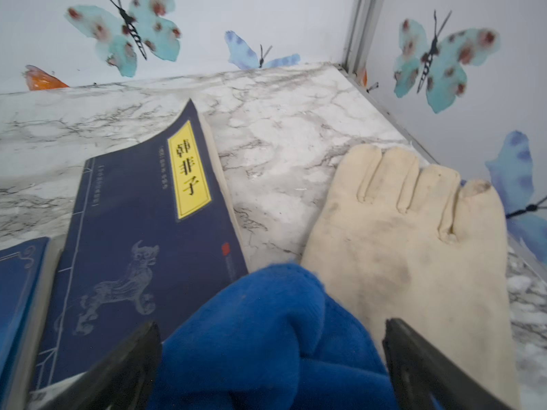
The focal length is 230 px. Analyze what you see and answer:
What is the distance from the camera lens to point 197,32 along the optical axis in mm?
362

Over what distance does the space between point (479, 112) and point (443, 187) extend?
5.31 inches

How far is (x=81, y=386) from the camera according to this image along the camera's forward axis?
0.06m

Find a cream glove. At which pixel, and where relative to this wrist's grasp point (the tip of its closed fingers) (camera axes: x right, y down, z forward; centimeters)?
(416, 248), offset (10.7, -2.0, 7.6)

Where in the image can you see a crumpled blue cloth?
(267, 337)

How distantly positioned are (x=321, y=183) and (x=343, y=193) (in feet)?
0.12

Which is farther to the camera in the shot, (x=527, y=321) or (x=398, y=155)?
(x=398, y=155)

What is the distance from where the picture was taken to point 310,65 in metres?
0.40

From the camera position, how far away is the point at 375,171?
0.739 feet

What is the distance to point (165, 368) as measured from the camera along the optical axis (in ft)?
0.27

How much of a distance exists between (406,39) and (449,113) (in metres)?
0.13

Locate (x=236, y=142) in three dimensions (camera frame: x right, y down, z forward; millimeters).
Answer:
(-44, -67, 265)

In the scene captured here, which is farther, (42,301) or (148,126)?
(148,126)

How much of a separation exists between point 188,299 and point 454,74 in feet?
1.24

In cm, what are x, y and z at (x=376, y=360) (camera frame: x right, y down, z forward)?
(5.6, 8.0, 12.8)

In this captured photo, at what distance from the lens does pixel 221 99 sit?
0.32m

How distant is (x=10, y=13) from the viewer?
11.50 inches

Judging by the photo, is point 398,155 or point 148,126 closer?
point 398,155

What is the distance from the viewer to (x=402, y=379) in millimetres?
89
